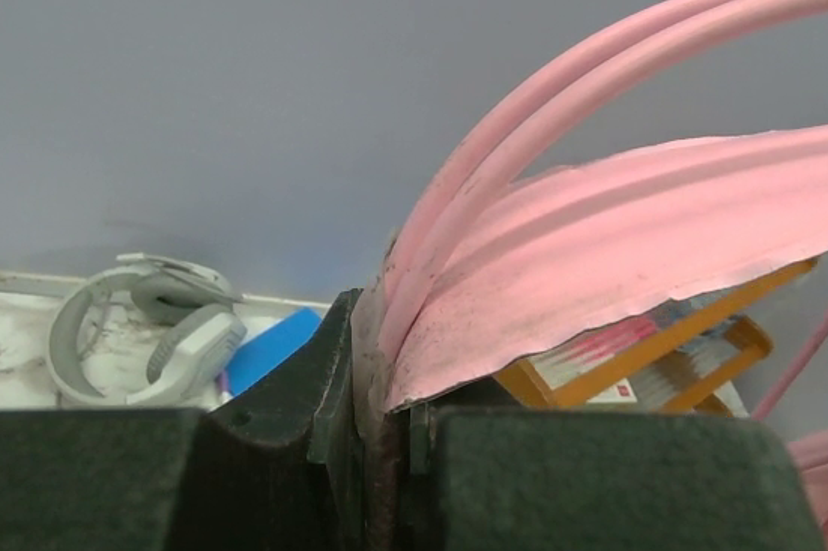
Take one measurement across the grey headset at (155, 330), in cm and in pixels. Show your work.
Real size ≈ 21.1 cm
Edge pixels: (50, 330), (245, 330)
Size in pixels = 245 - 50 = 195 px
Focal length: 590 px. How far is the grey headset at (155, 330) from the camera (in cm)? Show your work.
Depth = focal length * real size / size in pixels = 590 * 21.1 / 195 = 63.8 cm
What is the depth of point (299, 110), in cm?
60.2
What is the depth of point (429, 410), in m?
0.08
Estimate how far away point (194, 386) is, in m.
0.66
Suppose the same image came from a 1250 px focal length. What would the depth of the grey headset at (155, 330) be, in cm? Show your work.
Depth = focal length * real size / size in pixels = 1250 * 21.1 / 195 = 135.3 cm
